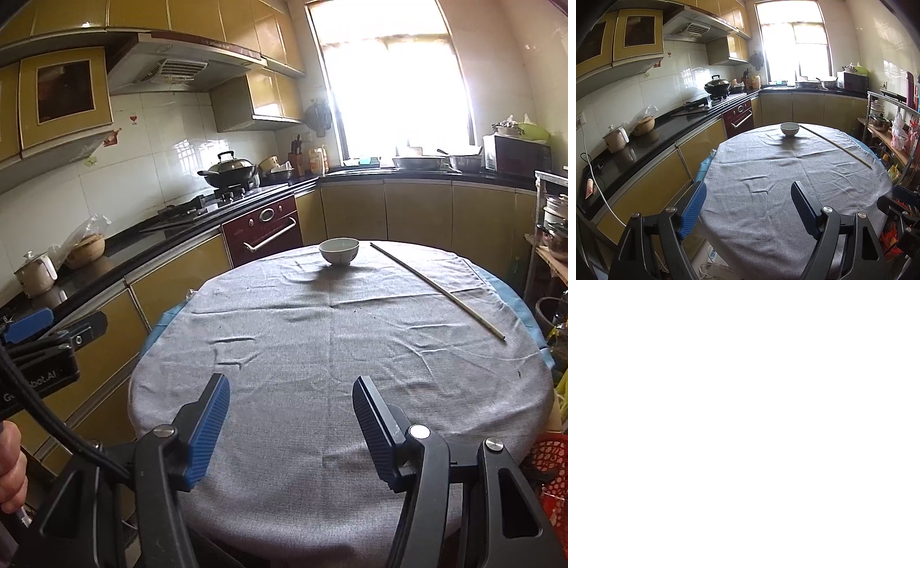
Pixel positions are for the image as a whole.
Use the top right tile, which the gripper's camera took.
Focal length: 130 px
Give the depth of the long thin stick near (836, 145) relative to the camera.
The camera is 57.6 cm from the long thin stick near (836, 145).
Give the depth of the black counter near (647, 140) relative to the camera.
The camera is 55.9 cm from the black counter near (647, 140).
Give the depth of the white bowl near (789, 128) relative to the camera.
The camera is 73.7 cm from the white bowl near (789, 128).
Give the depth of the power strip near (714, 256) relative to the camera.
The camera is 62.1 cm from the power strip near (714, 256).
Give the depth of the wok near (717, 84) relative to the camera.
The camera is 124.0 cm from the wok near (717, 84).
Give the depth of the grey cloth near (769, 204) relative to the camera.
The camera is 36.5 cm from the grey cloth near (769, 204).
